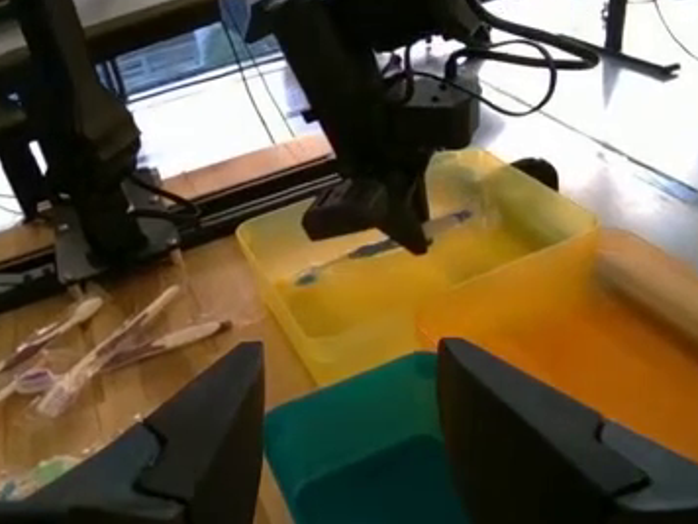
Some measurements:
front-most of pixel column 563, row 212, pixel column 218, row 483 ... pixel column 218, row 483
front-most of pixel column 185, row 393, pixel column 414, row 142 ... pixel column 185, row 393
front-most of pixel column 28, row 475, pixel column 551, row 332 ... pixel column 28, row 475
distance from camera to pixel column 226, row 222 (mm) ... 679
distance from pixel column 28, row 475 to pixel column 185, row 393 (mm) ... 420
